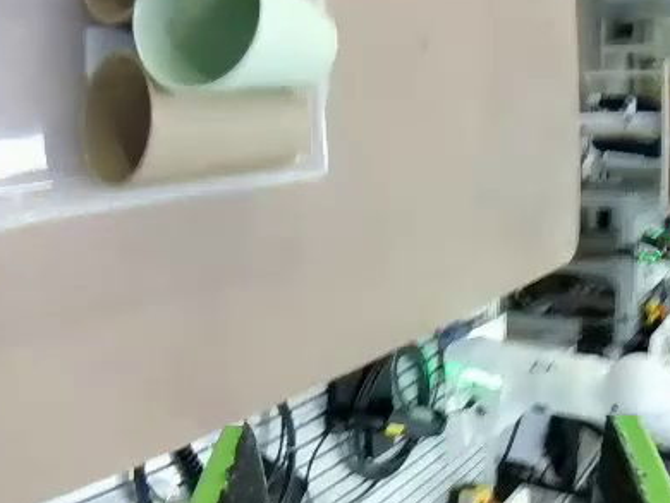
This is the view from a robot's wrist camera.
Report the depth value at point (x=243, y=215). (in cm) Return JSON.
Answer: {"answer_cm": 52.6}
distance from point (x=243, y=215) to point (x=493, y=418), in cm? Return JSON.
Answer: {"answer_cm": 76.3}
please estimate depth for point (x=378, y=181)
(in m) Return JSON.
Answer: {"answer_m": 0.662}
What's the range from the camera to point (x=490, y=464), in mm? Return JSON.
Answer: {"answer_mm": 1274}
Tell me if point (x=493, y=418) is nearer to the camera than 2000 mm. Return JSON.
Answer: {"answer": true}
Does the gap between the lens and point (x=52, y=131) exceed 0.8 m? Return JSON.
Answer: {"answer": false}
